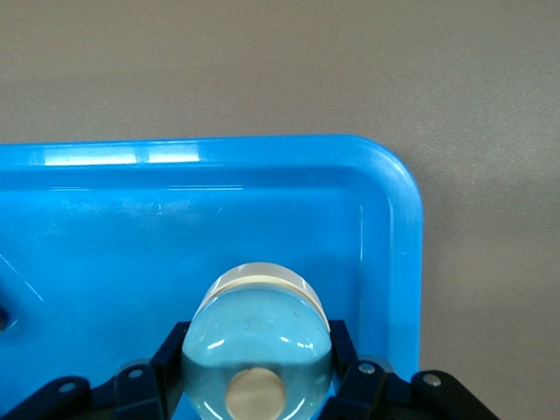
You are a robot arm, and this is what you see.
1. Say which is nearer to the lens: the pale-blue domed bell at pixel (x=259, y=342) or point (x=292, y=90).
pale-blue domed bell at pixel (x=259, y=342)
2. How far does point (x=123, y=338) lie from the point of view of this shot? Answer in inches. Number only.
8.1
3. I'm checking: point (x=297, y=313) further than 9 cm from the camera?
yep
